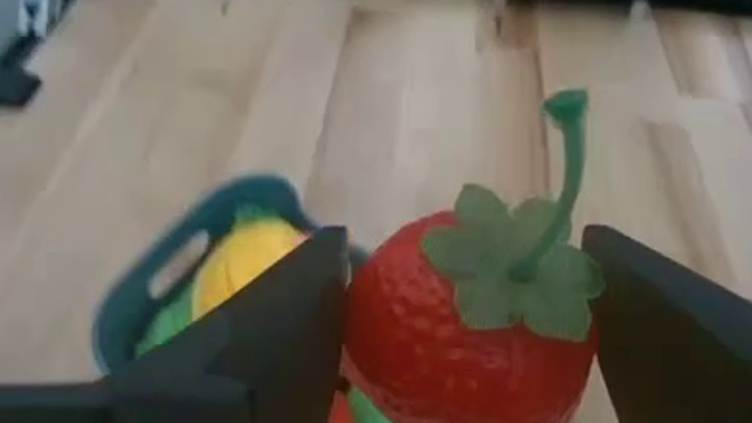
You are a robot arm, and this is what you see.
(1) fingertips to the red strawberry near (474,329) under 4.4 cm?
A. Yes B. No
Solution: A. Yes
